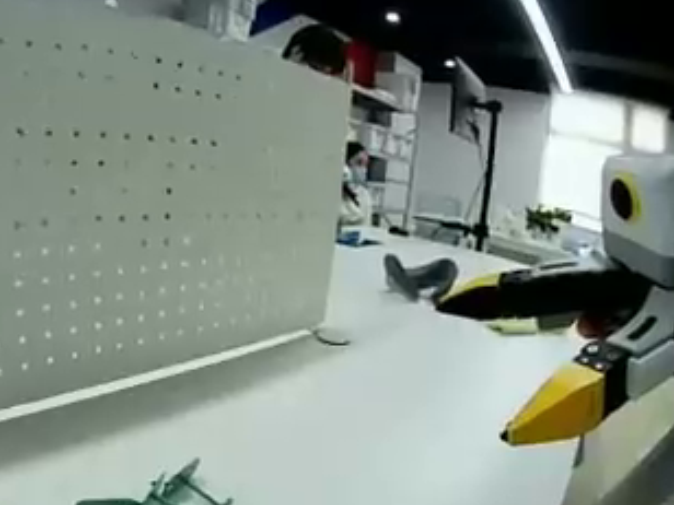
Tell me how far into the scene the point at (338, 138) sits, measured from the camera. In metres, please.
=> approx. 0.64 metres
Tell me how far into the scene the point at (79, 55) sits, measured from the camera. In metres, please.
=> approx. 0.32 metres
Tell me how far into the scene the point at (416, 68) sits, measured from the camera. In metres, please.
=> approx. 5.39 metres
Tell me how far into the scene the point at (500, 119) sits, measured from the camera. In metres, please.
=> approx. 5.70 metres
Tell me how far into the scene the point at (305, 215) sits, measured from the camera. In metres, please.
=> approx. 0.61 metres
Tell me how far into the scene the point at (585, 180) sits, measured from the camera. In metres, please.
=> approx. 5.09 metres
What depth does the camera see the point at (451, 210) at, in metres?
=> approx. 4.91 metres
